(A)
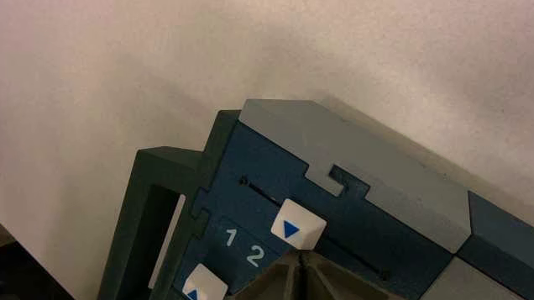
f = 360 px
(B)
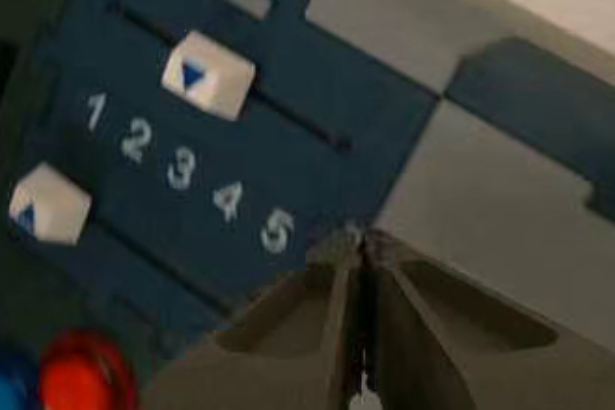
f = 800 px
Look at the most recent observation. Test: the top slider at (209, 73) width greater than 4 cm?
nope
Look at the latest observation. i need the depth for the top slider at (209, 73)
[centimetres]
18.9 cm
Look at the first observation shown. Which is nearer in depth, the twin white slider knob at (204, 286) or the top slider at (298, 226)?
the top slider
